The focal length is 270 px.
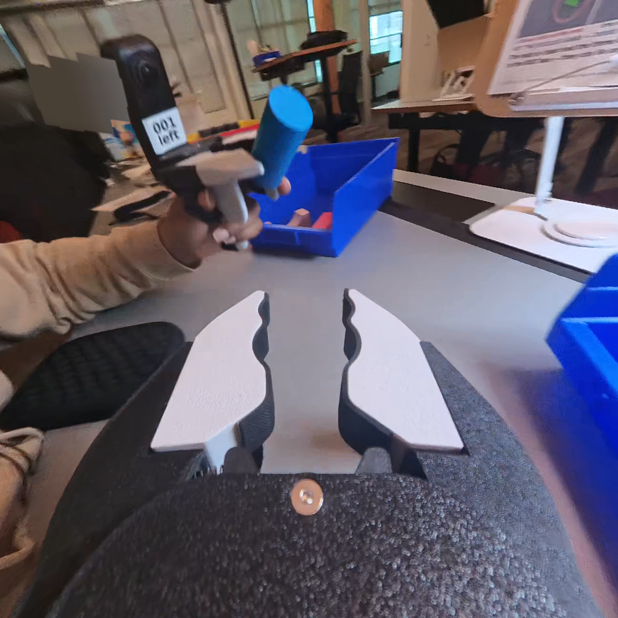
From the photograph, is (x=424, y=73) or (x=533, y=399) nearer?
(x=533, y=399)

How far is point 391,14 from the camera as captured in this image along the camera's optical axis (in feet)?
15.48

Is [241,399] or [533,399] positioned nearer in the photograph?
[241,399]

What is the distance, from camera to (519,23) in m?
0.30

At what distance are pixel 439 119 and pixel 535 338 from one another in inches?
80.71

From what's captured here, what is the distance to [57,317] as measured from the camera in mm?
362

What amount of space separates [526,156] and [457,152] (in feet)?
2.05

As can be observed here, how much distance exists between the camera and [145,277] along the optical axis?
36.0 cm

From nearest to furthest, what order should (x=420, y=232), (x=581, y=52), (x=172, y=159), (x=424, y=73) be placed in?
(x=172, y=159)
(x=581, y=52)
(x=420, y=232)
(x=424, y=73)

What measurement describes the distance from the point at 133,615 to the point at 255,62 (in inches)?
172.86

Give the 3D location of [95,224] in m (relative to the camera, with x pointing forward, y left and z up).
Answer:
(0.719, 0.581, 0.229)

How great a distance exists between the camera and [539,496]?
53mm

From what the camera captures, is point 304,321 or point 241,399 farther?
point 304,321

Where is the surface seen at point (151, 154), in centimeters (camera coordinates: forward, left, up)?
(26.6, 15.8, 15.5)

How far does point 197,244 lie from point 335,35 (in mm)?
3552

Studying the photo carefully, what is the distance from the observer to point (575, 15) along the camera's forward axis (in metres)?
0.26

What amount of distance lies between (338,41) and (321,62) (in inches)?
9.60

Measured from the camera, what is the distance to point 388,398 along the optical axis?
73 millimetres

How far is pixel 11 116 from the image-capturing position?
340.9cm

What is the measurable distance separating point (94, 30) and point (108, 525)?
7.12m

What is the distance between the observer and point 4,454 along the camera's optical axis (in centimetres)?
21.0

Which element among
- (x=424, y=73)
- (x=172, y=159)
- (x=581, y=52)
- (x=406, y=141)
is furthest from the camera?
(x=424, y=73)

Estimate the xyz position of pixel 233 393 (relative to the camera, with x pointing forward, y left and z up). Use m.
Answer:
(0.074, 0.021, -0.024)
